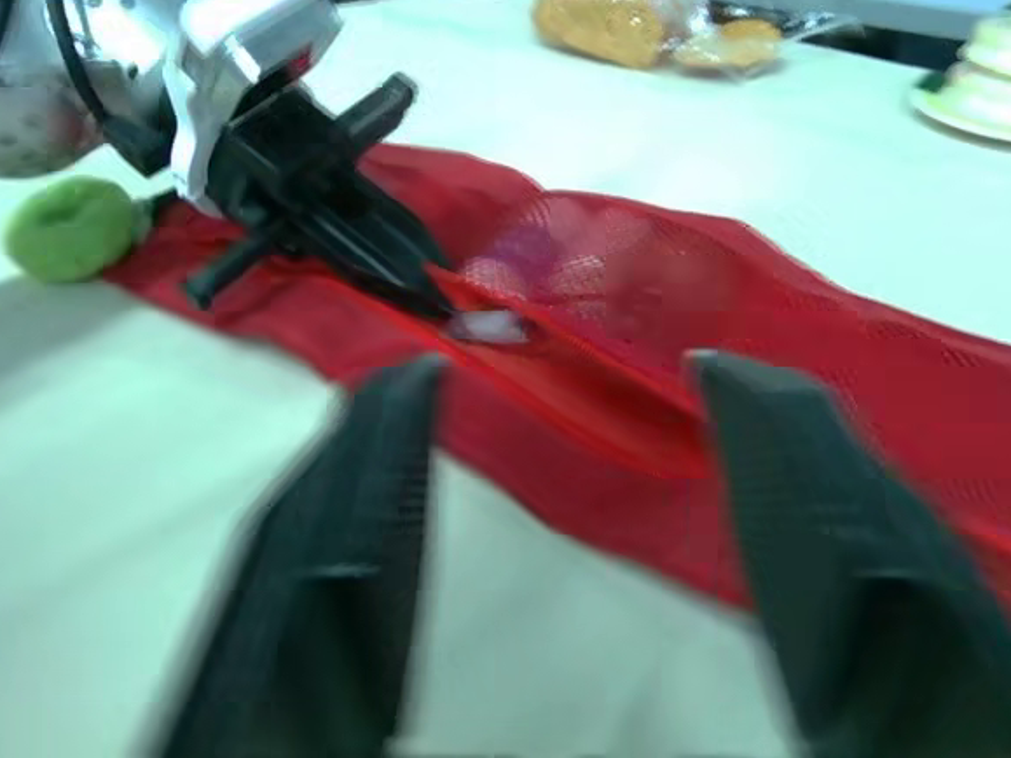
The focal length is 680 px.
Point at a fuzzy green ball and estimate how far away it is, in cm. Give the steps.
Position in the image: (72, 229)
Edge pixels: (20, 266), (124, 192)
Span in the image = sqrt((124 - 20)^2 + (266 - 192)^2) = 128 px
Real span: about 5.5 cm
Distance = focal length * real span / span in the image = 680 * 5.5 / 128 = 29.2 cm
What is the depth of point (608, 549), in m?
0.192
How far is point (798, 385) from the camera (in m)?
0.082
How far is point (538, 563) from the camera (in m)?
0.189
